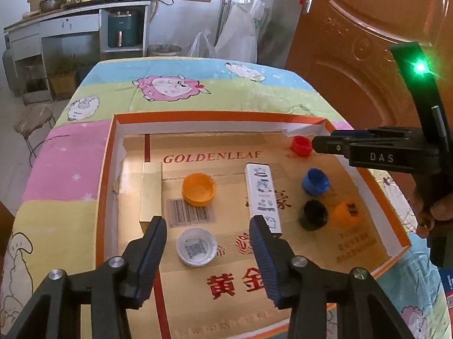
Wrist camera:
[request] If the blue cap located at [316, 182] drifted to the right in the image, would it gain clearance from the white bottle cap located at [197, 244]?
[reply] yes
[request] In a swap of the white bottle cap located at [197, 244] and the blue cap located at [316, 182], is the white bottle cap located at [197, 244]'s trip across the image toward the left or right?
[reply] right
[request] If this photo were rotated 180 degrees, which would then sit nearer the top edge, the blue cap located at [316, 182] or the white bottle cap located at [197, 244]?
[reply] the white bottle cap
